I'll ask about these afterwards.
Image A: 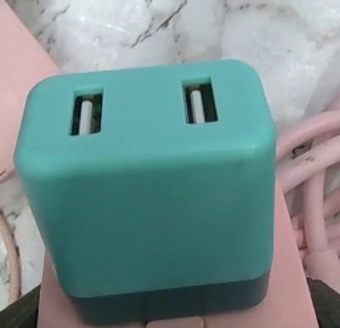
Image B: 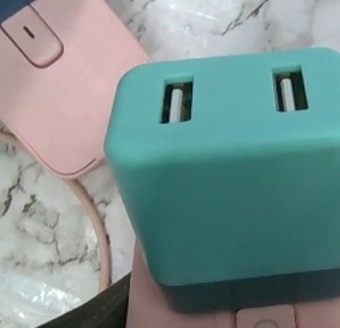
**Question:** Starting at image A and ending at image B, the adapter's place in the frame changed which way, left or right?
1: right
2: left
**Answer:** 1: right

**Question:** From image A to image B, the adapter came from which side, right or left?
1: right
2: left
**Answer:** 2: left

